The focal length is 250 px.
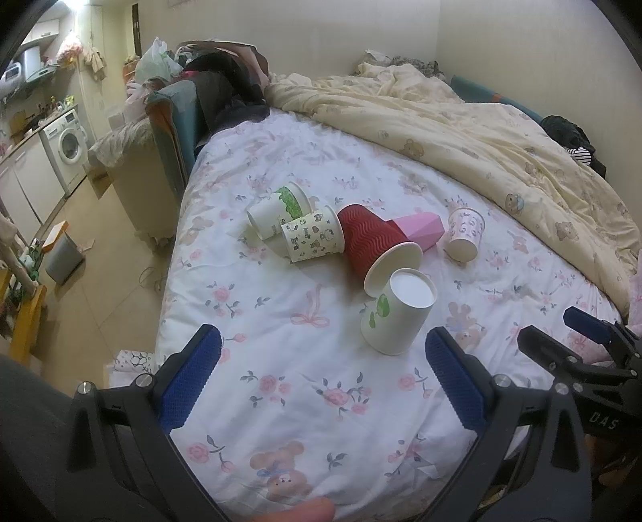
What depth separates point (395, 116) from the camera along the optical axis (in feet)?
1.940

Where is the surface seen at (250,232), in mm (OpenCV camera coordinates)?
(-111, -39, 369)

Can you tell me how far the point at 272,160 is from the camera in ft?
1.746

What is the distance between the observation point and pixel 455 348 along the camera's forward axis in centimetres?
8.6

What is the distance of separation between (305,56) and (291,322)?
159.0 centimetres

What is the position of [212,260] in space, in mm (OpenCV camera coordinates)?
(-151, 4, 316)

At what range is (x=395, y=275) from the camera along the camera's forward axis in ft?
0.792

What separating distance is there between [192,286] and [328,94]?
774 mm

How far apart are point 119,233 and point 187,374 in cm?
143.5

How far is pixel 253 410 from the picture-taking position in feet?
0.643

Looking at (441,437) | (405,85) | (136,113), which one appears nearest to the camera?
(441,437)

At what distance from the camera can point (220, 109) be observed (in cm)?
77.6

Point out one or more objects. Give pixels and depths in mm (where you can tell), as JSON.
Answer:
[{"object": "washing machine", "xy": [68, 140]}, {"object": "cream patterned cup", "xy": [313, 237], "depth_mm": 310}, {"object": "cream quilt", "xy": [481, 133], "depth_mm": 639}, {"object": "red ribbed cup", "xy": [377, 245], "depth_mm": 280}, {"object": "pale pink printed cup", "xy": [465, 235], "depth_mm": 331}, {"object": "grey bin", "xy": [64, 257]}]

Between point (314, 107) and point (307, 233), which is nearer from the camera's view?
point (307, 233)

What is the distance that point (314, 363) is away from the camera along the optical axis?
0.245 m

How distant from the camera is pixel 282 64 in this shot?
3.837ft

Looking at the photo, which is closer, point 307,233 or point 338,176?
point 307,233

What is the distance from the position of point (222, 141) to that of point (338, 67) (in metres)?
1.206
